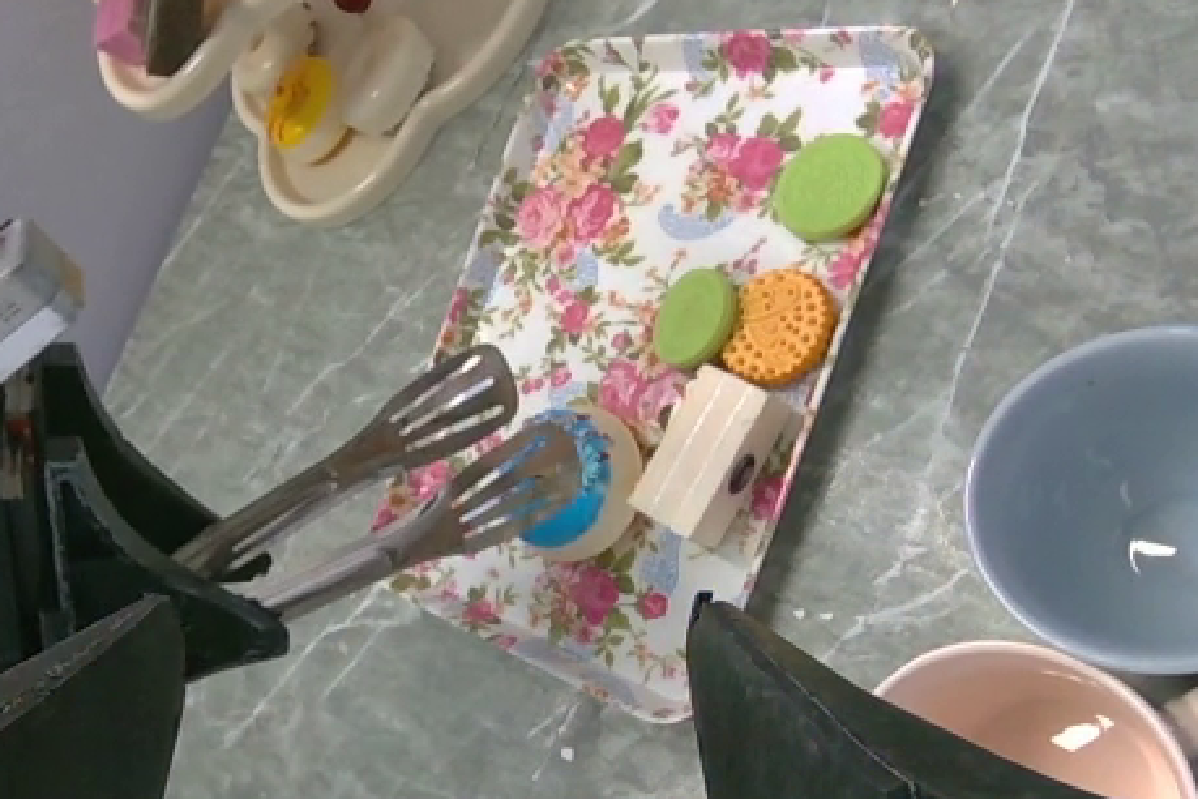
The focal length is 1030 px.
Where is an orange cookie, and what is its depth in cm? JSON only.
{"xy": [784, 322], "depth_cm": 41.2}
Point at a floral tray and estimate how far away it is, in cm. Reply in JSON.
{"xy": [645, 152], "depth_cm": 49.3}
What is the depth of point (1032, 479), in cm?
27.8
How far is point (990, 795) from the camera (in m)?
0.077
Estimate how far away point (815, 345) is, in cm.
40.3
